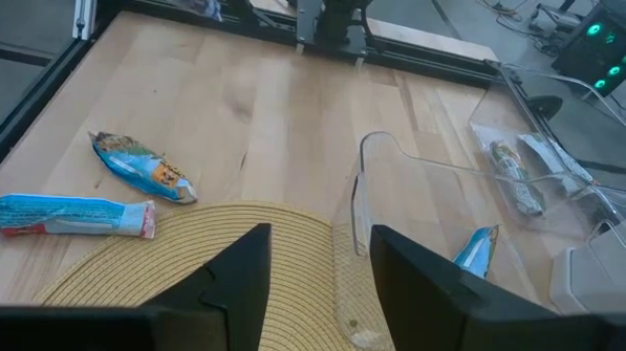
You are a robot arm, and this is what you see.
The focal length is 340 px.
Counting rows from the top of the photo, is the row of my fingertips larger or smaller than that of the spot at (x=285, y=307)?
The row number is smaller for the fingertips.

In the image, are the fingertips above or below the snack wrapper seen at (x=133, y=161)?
In the image, the fingertips are below the snack wrapper seen at (x=133, y=161).

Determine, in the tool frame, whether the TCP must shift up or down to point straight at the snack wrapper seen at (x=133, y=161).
Go down.

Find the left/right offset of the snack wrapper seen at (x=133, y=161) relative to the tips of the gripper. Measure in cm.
It comes to 16.5 centimetres left.

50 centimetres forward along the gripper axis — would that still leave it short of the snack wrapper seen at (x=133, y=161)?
No

